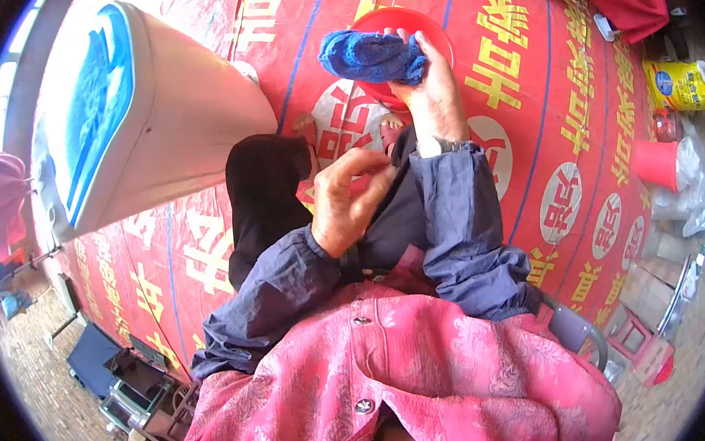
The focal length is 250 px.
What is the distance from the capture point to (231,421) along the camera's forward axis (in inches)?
5.46

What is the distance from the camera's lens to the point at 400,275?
0.363 metres

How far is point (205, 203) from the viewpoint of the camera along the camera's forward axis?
980 mm

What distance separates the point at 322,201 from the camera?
0.825ft

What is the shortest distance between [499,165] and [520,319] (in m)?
0.858

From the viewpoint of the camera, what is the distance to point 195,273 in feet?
3.556

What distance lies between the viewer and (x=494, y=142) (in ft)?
2.788

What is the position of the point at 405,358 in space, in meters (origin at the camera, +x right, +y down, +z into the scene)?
(0.036, 0.094, 0.151)

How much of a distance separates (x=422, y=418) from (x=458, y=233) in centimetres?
18.2

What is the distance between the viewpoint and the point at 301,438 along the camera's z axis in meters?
0.126

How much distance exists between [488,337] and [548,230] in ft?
3.720

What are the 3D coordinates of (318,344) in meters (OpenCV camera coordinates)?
(-0.029, 0.106, 0.198)

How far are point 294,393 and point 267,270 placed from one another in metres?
0.138

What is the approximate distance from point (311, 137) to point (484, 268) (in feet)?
2.481

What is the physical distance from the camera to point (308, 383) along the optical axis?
16.5 centimetres

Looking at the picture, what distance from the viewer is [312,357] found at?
185 mm

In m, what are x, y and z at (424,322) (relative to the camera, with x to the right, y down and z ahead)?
(0.057, 0.083, 0.186)
